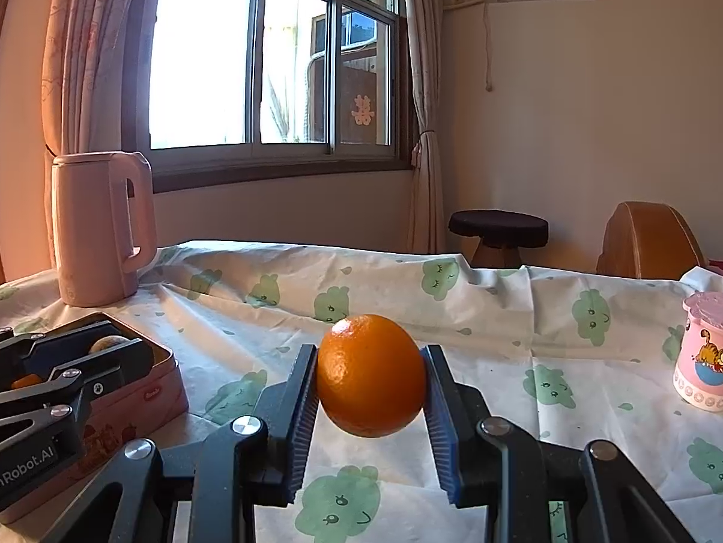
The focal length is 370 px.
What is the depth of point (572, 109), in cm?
195.4
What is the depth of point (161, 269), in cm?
50.1
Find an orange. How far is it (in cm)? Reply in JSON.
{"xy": [370, 374], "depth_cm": 9.9}
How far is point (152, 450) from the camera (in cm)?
6.5
